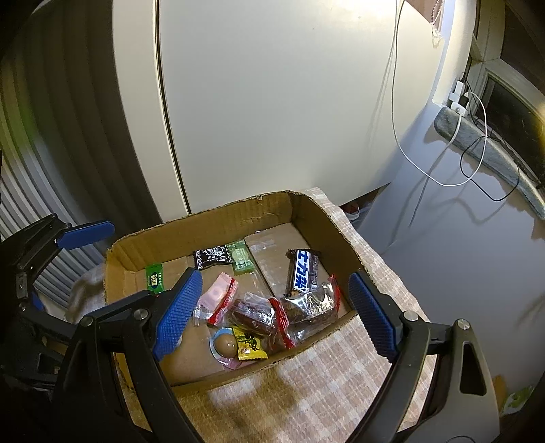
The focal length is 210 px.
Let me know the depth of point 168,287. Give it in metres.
Maybe 0.220 m.
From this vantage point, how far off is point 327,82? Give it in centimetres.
It's about 24.1 cm away.
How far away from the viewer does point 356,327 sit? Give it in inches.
8.4 in.
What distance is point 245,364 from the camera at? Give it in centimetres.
Depth: 17.2 cm.
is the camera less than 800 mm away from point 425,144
Yes.
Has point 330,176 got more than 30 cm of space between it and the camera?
Yes.
